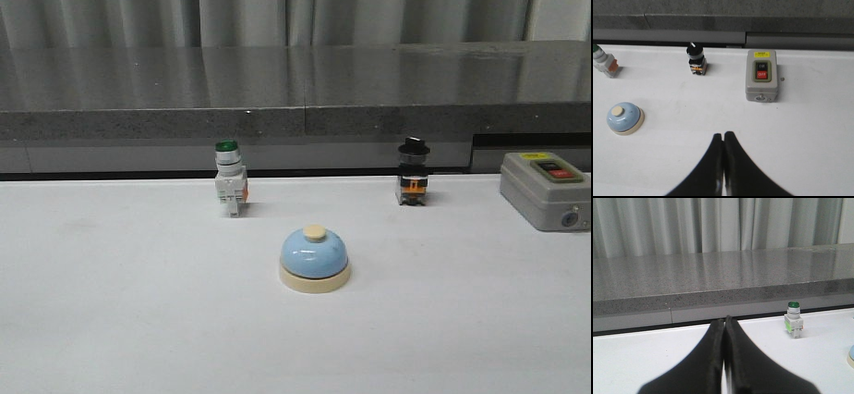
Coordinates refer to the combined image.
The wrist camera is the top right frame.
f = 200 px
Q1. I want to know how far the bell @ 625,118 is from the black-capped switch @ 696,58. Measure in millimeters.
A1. 175 mm

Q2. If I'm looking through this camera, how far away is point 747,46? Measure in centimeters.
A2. 50.2 cm

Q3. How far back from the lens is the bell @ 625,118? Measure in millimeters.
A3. 365 mm

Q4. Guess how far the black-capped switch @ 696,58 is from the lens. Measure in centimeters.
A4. 41.1 cm

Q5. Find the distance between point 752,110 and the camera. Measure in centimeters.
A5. 39.3 cm

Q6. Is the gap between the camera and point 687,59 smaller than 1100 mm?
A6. yep

